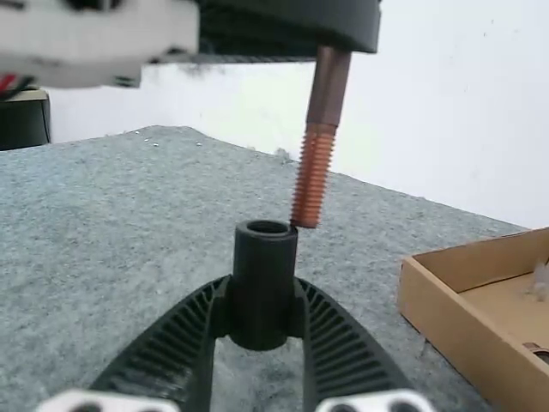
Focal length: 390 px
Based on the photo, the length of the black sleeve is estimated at 4 centimeters.
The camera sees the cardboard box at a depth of 19 centimeters.
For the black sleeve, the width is 2 centimeters.
